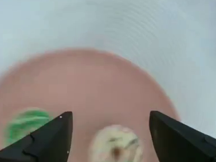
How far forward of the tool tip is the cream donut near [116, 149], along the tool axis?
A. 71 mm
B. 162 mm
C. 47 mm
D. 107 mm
C
